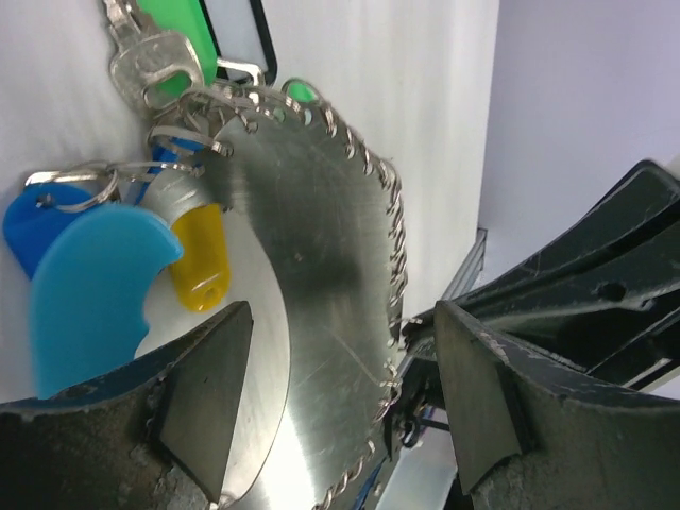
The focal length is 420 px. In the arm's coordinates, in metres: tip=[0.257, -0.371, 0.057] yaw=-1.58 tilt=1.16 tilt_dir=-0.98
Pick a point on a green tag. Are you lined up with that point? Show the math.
Green tag: at (183, 16)
Spot straight below the gripper: (244, 285)
Error right in the image ≈ -0.020 m
Error up in the image ≈ 0.094 m
Image right, in the arm's axes = (cos(yaw), sin(yaw)) = (cos(-1.58), sin(-1.58)) = (-0.009, -1.000)
Image up, in the arm's axes = (-sin(yaw), cos(yaw)) = (1.000, -0.009)
Move = error right × image right + error up × image up = -0.020 × (-0.009, -1.000) + 0.094 × (1.000, -0.009) = (0.094, 0.019) m
Target = tip + move = (0.257, -0.371) + (0.094, 0.019) = (0.351, -0.352) m
Length of the move = √(0.094² + 0.019²) = 0.096 m
Lined up (within 0.02 m)? 0.096 ≥ 0.02, so no
